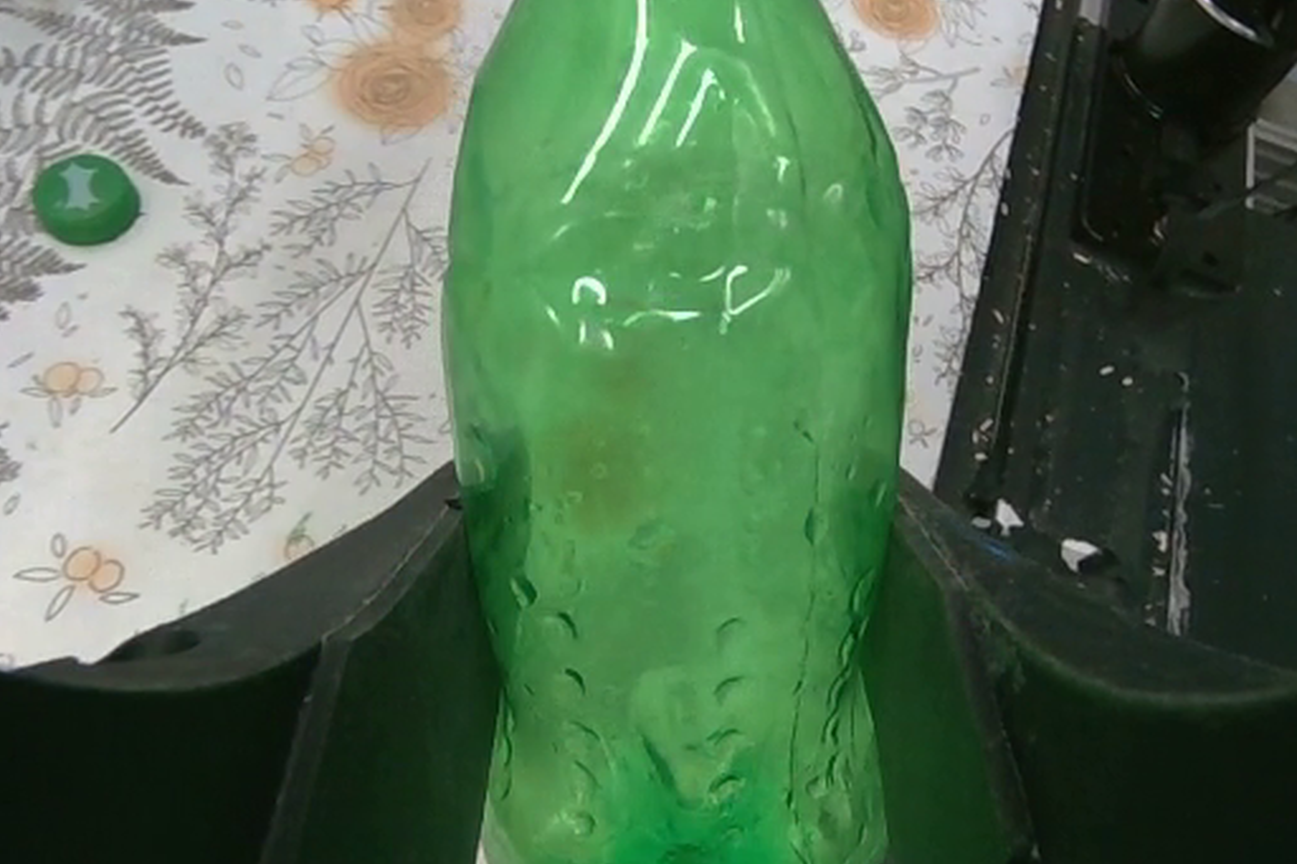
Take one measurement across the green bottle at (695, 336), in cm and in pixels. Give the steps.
Physical span ≈ 5.0 cm
Endpoints: (447, 336), (905, 336)
Span in pixels = 905 - 447 = 458 px
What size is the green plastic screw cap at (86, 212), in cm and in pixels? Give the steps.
Physical span ≈ 3.0 cm
Endpoints: (86, 155), (86, 244)
Span in pixels = 244 - 155 = 89 px
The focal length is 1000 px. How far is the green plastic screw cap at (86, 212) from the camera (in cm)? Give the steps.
Depth = focal length × physical span / span in pixels = 1000 × 3.0 / 89 = 33.7 cm
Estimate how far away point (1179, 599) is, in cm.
32.9
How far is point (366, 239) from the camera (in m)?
0.342
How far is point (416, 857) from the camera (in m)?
0.096
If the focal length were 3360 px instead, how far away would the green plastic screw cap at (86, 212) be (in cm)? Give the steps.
Depth = focal length × physical span / span in pixels = 3360 × 3.0 / 89 = 113.3 cm
